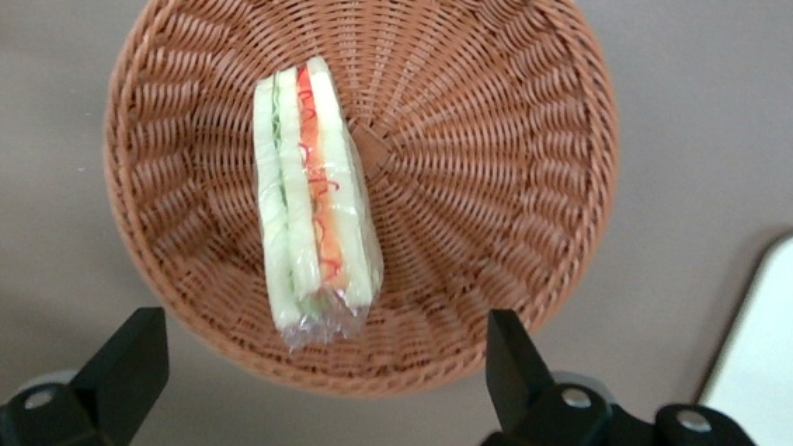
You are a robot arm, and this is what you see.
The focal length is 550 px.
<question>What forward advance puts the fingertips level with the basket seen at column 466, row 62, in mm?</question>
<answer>~193 mm.</answer>
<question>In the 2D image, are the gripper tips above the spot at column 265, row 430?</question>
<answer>Yes.</answer>
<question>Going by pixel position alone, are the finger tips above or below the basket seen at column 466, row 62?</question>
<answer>Below.</answer>
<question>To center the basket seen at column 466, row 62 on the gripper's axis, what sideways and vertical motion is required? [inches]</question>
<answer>Right: 2.9 in / up: 2.8 in.</answer>
